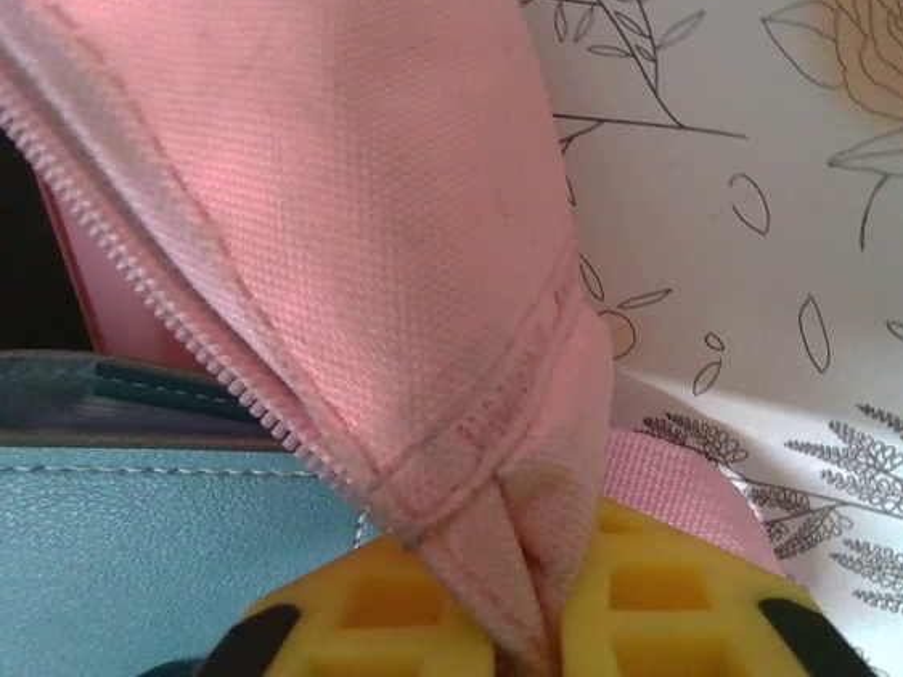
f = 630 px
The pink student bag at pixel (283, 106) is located 3 in from the end effector's fingertips.
